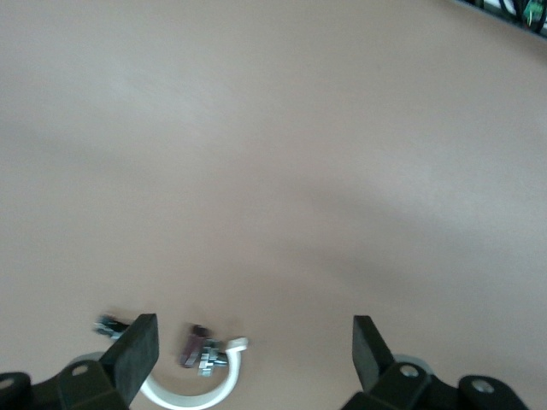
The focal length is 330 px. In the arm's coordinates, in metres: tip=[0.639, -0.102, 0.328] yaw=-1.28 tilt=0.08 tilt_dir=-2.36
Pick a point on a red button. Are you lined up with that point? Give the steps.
Red button: at (197, 346)
Where the gripper would land: (260, 215)
Offset right in the picture: about -0.104 m
Offset up in the picture: about -0.201 m
Picture right, in the arm's axes = (cos(yaw), sin(yaw)) = (cos(-1.28), sin(-1.28)) = (0.287, -0.958)
Picture up, in the arm's axes = (-sin(yaw), cos(yaw)) = (0.958, 0.287)
Move = offset right * picture right + offset up * picture up = -0.104 * (0.287, -0.958) + (-0.201) * (0.958, 0.287) = (-0.222, 0.042) m
New position = tip + move = (0.639, -0.102) + (-0.222, 0.042) = (0.417, -0.060) m
Length of the move = sqrt((-0.222)^2 + 0.042^2) = 0.226 m
Lined up (within 0.02 m)? 0.226 >= 0.02, so no
